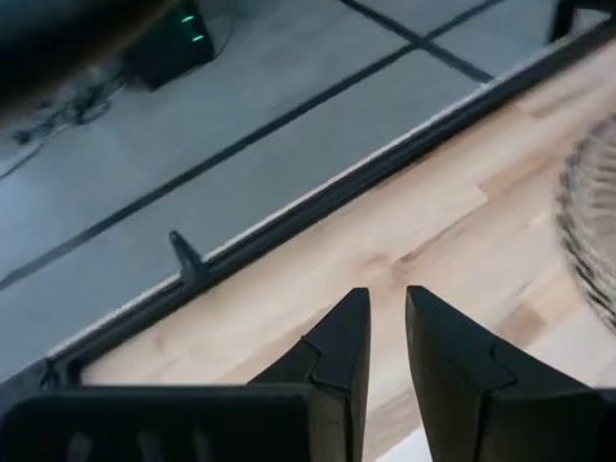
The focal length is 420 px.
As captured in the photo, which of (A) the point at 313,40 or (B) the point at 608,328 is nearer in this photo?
(B) the point at 608,328

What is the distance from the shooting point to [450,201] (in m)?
0.41

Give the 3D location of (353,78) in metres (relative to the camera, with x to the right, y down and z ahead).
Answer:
(0.234, -0.780, 2.123)

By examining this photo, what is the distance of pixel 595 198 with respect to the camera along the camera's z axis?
0.36m

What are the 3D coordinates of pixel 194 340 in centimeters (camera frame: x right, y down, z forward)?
(-10.8, 10.5, 41.2)

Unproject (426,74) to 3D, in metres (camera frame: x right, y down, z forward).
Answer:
(0.572, -0.755, 1.964)

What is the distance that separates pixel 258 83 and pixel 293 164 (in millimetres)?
757

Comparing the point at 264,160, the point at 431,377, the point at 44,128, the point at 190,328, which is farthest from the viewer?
the point at 44,128

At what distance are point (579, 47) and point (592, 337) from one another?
0.38 metres

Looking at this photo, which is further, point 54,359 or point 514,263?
point 54,359

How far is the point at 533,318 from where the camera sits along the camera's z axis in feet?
1.05

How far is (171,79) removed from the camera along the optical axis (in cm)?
268.0

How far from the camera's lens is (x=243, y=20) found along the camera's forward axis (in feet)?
9.54

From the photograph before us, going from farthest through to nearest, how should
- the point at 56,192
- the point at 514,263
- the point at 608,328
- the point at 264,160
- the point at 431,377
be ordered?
the point at 56,192, the point at 264,160, the point at 514,263, the point at 608,328, the point at 431,377

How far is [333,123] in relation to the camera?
1947 millimetres

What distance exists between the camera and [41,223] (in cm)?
216.8

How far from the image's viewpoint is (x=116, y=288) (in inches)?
68.66

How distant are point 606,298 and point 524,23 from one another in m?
2.17

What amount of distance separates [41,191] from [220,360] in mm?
2382

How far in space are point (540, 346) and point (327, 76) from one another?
6.872 feet

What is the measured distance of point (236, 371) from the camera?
37.8 cm

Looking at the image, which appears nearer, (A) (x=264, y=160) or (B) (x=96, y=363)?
(B) (x=96, y=363)

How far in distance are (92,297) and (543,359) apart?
1.79m
